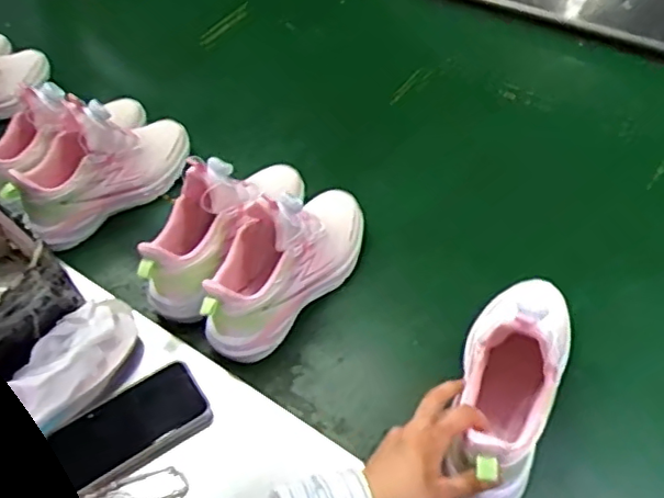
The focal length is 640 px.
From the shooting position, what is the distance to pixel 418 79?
1011 mm

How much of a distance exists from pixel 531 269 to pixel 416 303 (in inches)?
5.04

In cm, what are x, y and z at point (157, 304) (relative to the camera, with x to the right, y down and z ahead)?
(-19.4, 6.1, 71.2)

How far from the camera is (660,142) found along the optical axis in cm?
86.7

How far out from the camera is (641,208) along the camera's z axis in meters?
0.781

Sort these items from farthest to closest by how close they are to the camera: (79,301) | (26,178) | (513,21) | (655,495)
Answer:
(513,21)
(26,178)
(79,301)
(655,495)

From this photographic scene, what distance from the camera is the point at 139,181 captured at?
831 mm

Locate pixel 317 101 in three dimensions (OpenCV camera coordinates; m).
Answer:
(-0.026, -0.265, 1.158)

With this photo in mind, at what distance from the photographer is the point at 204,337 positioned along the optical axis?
26.83 inches

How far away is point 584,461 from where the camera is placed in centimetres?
61.5

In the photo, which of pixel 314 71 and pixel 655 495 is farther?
pixel 314 71

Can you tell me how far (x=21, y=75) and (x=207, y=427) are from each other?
0.680 m

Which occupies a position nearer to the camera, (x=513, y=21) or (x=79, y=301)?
(x=79, y=301)

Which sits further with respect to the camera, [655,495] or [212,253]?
[212,253]

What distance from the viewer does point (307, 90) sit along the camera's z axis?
1.152 meters

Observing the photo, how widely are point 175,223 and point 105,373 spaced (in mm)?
185

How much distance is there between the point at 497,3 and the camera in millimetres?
1092

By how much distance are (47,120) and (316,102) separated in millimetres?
499

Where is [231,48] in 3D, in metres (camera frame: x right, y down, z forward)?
(-0.174, -0.345, 1.107)

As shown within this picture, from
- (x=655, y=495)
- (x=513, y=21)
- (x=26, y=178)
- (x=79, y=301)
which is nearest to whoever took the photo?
(x=655, y=495)

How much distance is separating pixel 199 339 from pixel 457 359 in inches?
10.72

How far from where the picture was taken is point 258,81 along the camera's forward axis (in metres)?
1.146

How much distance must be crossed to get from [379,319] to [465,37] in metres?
0.598
